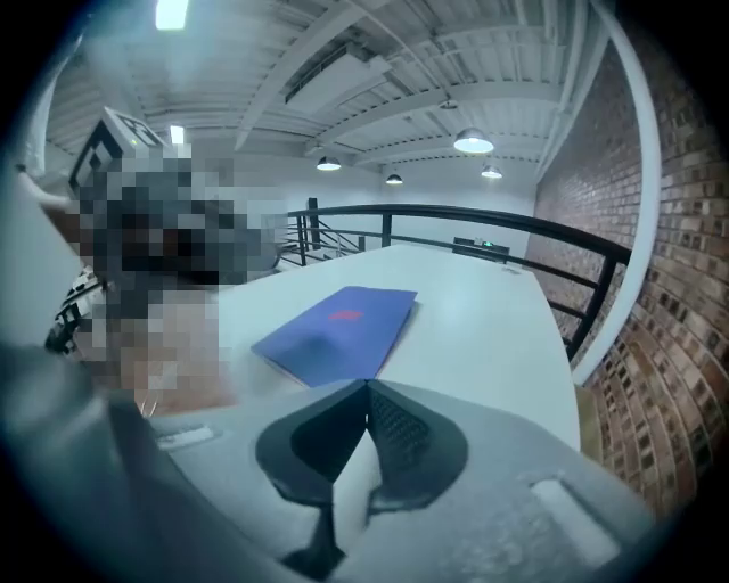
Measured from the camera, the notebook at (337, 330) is 22 cm away.
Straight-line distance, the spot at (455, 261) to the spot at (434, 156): 641 cm.
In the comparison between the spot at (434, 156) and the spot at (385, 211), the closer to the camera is the spot at (385, 211).
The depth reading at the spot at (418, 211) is 104 cm.
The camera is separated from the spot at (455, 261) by 57 cm.
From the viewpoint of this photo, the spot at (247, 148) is 285 cm away.
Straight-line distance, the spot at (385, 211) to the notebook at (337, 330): 121 cm.
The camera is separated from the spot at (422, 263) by 54 cm.
